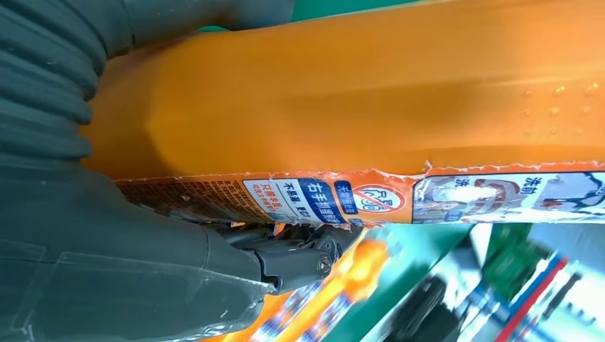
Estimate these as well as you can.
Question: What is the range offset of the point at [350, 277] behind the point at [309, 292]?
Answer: Around 5.6 centimetres

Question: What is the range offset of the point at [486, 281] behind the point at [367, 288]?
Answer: Around 176.2 centimetres

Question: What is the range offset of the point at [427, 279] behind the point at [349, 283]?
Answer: Around 33.7 centimetres

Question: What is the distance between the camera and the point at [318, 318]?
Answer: Around 40.7 centimetres

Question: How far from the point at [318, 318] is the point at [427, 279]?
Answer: Around 46.1 centimetres

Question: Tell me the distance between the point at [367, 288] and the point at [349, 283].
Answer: Around 3.6 centimetres

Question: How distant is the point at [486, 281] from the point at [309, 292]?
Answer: Around 235.4 centimetres

